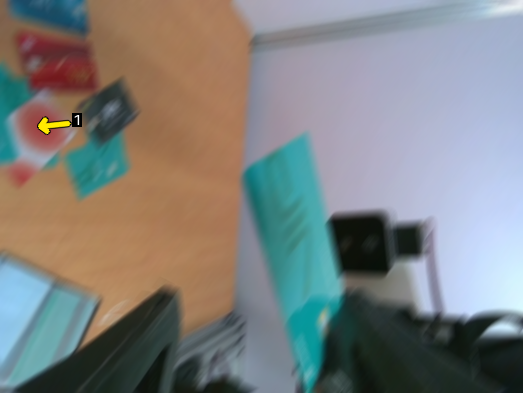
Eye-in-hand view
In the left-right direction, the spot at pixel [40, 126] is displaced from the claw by 23 cm left.
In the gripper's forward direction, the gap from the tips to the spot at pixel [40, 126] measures 24 cm.
